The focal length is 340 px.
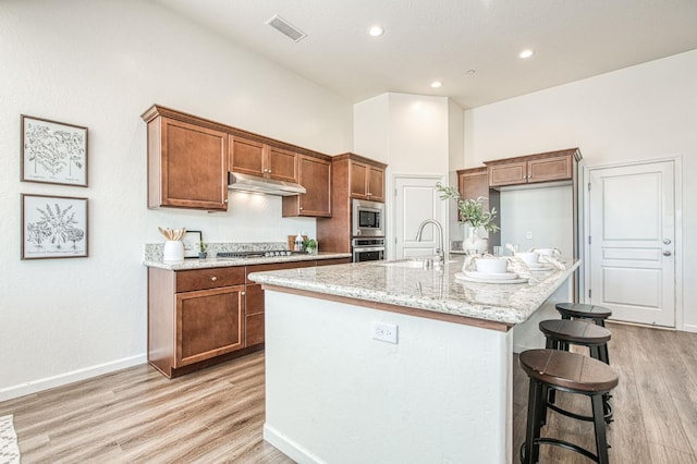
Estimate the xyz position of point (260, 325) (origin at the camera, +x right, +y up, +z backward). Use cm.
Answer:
(-84, -89, -328)

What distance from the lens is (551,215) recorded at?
4.93 meters

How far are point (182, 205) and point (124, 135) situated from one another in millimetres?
769

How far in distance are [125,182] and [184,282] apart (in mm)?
1065

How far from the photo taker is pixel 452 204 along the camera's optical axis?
542 centimetres

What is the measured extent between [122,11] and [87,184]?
155cm

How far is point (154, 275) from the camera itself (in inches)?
117

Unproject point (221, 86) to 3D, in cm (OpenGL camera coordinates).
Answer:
(-137, 157, -368)

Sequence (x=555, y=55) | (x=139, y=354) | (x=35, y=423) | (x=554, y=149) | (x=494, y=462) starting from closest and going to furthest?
(x=494, y=462)
(x=35, y=423)
(x=139, y=354)
(x=555, y=55)
(x=554, y=149)

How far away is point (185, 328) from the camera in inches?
107

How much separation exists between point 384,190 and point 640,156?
3239mm

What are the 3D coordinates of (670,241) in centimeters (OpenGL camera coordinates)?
(389, -11, -412)

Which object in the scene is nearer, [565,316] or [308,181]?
[565,316]

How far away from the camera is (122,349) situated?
9.59ft

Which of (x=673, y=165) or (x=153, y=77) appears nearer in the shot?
(x=153, y=77)

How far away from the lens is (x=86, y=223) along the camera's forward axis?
2.71 m

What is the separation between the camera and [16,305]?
2426 mm

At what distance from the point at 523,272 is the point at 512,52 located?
3254mm

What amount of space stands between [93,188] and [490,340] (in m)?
3.10

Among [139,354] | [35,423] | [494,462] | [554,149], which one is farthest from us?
[554,149]

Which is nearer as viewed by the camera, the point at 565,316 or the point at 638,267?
the point at 565,316

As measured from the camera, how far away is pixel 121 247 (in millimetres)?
2924

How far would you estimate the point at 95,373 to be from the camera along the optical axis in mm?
2756
